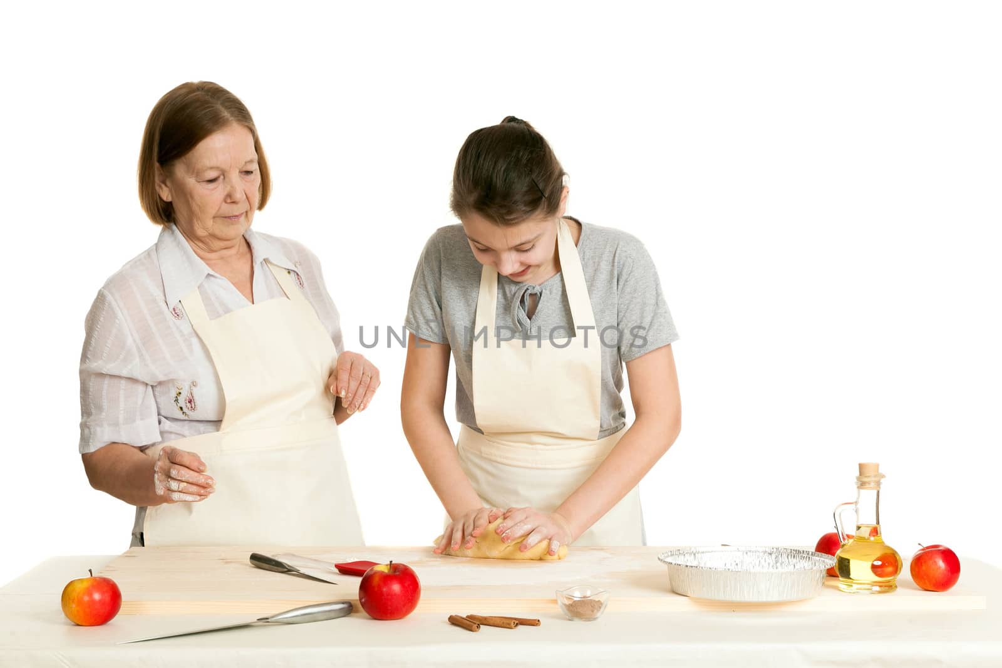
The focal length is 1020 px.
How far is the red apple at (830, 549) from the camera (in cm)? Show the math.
Opposite edges: (833, 531), (828, 576)
Actual size ≈ 9.1 cm
Size in the image = √((833 - 828)² + (576 - 531)²) = 45 px
Distance from the camera = focal length × actual size / size in the image = 1020 × 9.1 / 45 = 206.3 cm
